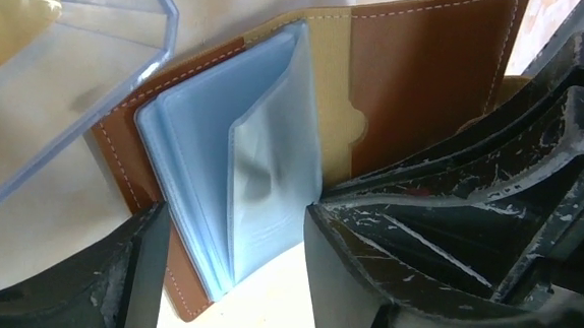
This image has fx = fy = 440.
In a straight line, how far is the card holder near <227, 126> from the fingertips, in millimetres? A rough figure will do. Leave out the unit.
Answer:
31
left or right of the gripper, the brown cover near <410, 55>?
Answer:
right
